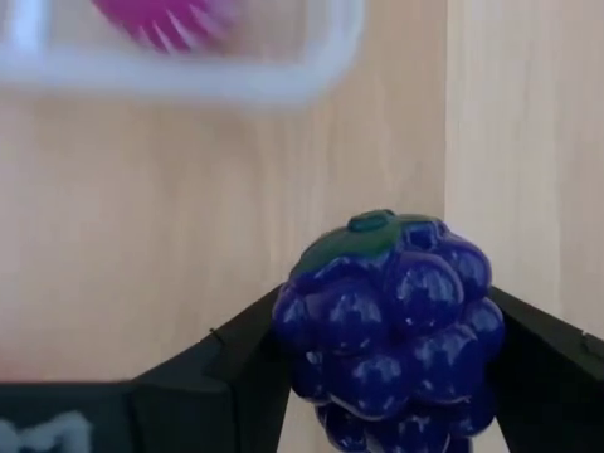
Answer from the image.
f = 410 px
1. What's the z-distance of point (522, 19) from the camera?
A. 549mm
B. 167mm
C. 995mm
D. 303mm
B
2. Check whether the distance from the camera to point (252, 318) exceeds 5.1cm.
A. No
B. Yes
B
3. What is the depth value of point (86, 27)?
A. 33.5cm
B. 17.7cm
B
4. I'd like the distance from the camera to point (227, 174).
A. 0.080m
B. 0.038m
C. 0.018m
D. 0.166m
D
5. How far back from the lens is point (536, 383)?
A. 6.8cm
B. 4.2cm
A
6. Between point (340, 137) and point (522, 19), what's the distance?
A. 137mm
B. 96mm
B
